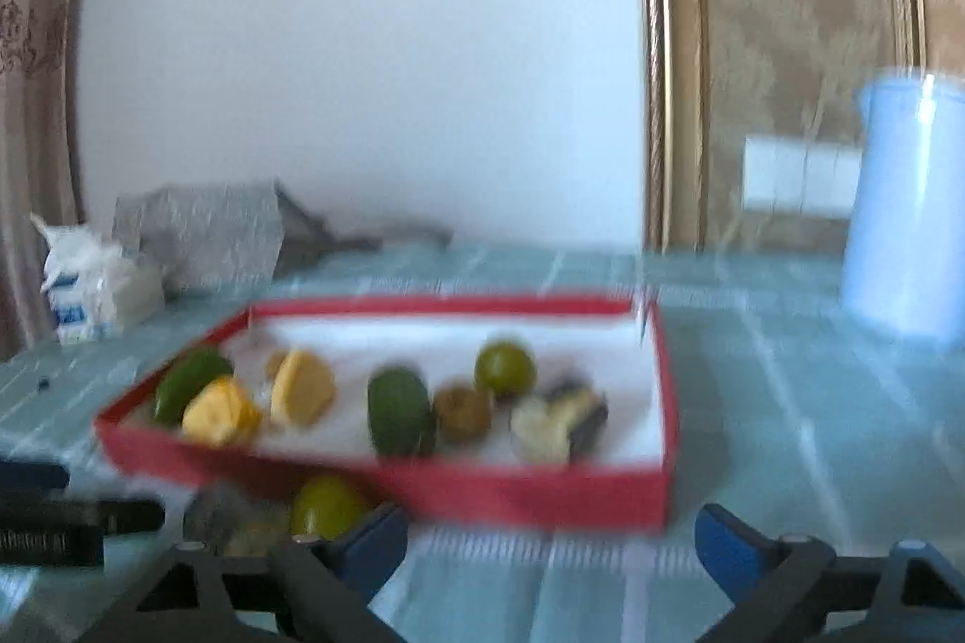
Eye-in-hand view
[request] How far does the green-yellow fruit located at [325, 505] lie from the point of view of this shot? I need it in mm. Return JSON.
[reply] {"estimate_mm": 182}
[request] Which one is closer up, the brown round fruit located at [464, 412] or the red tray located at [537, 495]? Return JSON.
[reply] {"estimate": "red tray"}
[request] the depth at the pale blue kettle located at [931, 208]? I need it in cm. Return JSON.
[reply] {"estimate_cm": 35.1}
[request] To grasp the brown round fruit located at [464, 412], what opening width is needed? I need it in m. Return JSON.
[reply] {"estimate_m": 0.028}
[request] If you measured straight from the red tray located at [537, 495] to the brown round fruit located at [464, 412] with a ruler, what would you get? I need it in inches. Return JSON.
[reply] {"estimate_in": 3.0}
